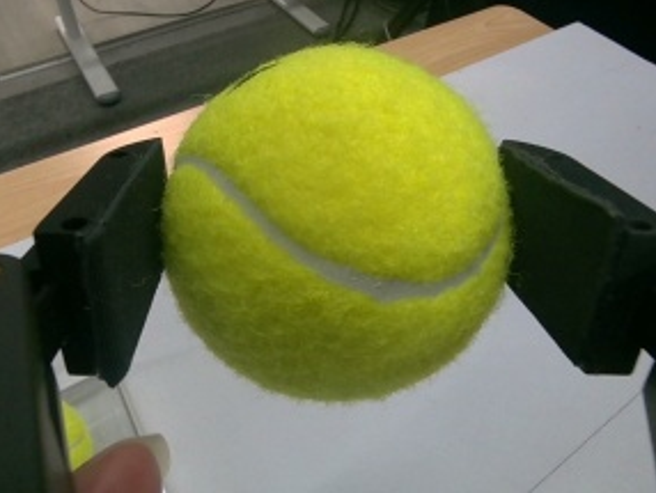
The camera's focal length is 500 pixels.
Prompt: Is the yellow-green tennis ball seen at column 336, row 214 small enough across to fit a 4 centimeters opening? Yes or no?
Response: No

Prompt: Could you estimate how far the yellow-green tennis ball seen at column 336, row 214 is from the camera?
Response: About 8.2 centimeters

